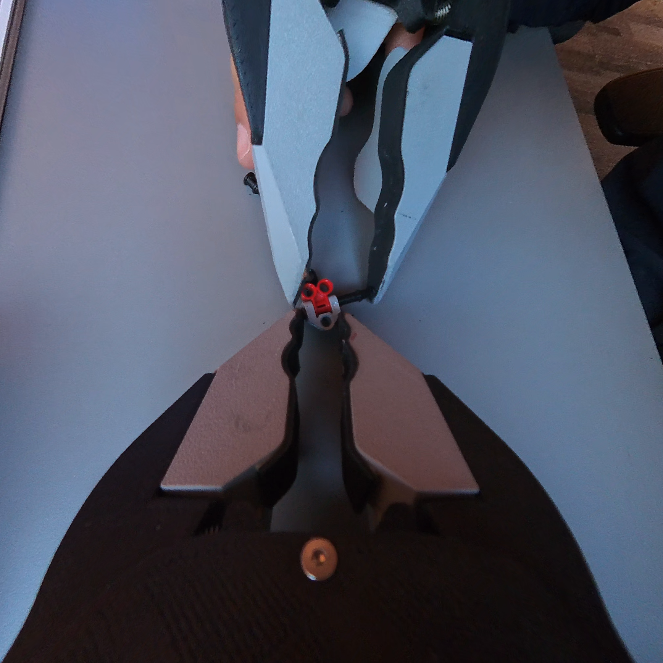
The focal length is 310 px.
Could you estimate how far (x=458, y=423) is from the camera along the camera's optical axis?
79mm

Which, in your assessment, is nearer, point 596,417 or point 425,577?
point 425,577

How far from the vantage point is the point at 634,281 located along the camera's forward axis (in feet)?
0.727

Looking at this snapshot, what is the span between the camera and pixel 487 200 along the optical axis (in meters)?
0.206

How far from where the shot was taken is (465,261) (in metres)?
0.189

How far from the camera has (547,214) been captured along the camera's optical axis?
0.215 metres

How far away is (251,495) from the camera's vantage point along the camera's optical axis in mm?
65

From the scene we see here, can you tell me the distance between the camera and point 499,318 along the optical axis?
0.598 feet

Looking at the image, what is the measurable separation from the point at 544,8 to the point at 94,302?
358 mm

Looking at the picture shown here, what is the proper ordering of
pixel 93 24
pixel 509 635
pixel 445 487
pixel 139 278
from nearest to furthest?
pixel 509 635, pixel 445 487, pixel 139 278, pixel 93 24

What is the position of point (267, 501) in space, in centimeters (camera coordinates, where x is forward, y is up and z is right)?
(7.1, -4.1, -1.5)

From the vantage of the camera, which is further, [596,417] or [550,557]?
[596,417]

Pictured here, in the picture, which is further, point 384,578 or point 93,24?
point 93,24

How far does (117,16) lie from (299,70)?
6.66 inches

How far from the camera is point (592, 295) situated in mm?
203

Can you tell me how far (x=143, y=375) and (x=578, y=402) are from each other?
0.748 feet

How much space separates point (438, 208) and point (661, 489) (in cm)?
20.2

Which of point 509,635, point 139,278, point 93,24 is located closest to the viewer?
point 509,635

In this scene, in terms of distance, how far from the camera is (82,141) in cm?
15.6

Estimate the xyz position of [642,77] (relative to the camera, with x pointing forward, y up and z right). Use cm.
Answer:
(33.2, 25.3, 31.1)

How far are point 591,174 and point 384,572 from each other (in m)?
0.301

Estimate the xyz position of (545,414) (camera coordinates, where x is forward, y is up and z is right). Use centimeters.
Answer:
(17.1, -4.6, 11.7)
